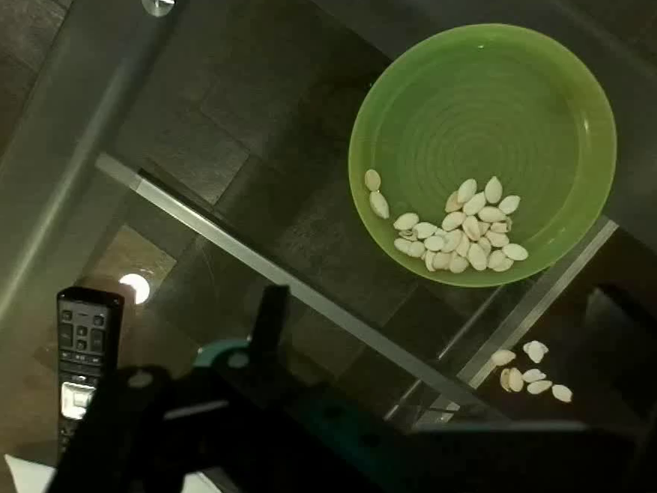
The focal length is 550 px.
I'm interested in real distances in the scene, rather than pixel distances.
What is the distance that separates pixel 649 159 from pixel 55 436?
1.784ft

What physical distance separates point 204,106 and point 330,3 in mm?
125

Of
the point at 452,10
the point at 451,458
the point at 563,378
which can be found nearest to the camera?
the point at 451,458

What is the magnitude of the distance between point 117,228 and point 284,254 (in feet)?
0.476

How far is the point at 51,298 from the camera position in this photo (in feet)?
1.632

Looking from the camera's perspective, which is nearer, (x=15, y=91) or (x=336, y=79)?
(x=336, y=79)

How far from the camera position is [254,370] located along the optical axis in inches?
4.45

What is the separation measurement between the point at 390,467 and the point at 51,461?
547mm

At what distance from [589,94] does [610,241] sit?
11.8 cm

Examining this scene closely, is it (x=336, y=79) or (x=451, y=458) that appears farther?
(x=336, y=79)

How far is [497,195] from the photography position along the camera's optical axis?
16.08 inches

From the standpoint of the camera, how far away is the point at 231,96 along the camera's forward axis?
1.401 feet

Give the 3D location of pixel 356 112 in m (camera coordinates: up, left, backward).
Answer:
(0.103, -0.021, -0.418)

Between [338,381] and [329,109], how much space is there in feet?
0.785

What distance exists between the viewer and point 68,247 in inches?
18.97

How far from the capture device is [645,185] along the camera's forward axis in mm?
404

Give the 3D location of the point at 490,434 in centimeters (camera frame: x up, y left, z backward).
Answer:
(-3.3, -2.8, -9.6)

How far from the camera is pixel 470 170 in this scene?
410mm

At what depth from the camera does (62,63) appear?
0.433m

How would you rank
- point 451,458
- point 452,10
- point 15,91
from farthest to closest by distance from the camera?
1. point 15,91
2. point 452,10
3. point 451,458

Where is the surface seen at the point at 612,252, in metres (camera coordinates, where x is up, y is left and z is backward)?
(-0.004, -0.220, -0.422)

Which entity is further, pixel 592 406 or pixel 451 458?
pixel 592 406

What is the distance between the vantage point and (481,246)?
41.9cm
